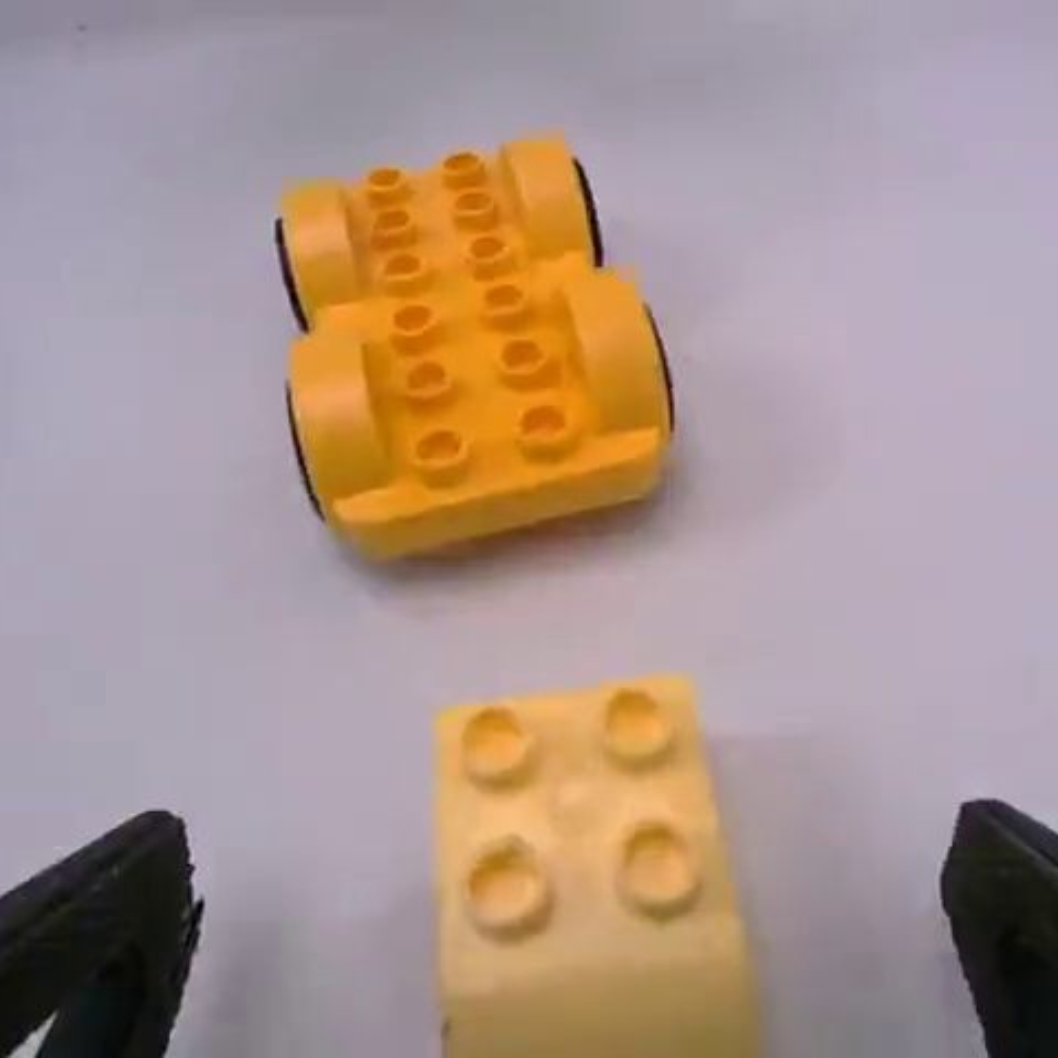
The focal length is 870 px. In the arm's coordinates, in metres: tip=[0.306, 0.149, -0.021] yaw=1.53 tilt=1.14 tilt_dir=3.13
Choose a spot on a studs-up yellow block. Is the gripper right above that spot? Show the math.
Studs-up yellow block: at (587, 862)
Spot straight below the gripper: (574, 861)
Error right in the picture ≈ 0.002 m
Error up in the picture ≈ 0.000 m
Picture right, in the arm's axes = (cos(yaw), sin(yaw)) = (cos(1.53), sin(1.53)) = (0.041, 0.999)
Picture up, in the arm's axes = (-sin(yaw), cos(yaw)) = (-0.999, 0.041)
Move = error right × picture right + error up × picture up = 0.002 × (0.041, 0.999) + 0.000 × (-0.999, 0.041) = (0.000, 0.002) m
New position = tip + move = (0.306, 0.149) + (0.000, 0.002) = (0.306, 0.151) m
Distance to move = √(0.000² + 0.002²) = 0.002 m
Lined up (within 0.02 m)? 0.002 < 0.02, so yes
